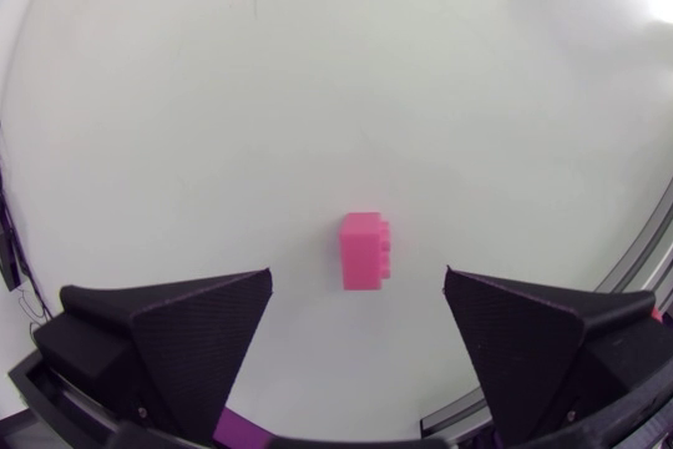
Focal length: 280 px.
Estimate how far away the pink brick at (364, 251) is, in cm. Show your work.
Real span ≈ 2.5 cm
Opposite edges: (339, 251), (389, 251)
Span in pixels = 389 - 339 = 50 px
Depth = focal length * real span / span in pixels = 280 * 2.5 / 50 = 14.0 cm
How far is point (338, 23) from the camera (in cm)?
13.2
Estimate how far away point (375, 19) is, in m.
0.130
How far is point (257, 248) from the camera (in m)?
0.173
